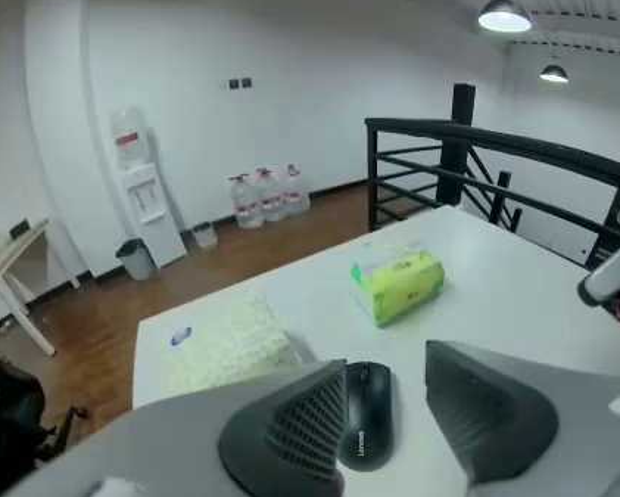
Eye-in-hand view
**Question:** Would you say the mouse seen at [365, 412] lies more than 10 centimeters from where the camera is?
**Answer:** yep

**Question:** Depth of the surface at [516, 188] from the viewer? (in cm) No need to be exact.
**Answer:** That's 296 centimeters.

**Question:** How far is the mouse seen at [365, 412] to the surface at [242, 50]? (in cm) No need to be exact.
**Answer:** Looks like 265 centimeters.

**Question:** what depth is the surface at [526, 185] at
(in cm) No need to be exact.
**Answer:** Its depth is about 274 centimeters.

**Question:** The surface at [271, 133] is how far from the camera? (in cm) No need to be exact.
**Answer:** That's 223 centimeters.

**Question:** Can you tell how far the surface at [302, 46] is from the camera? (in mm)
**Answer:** Looks like 1876 millimeters.

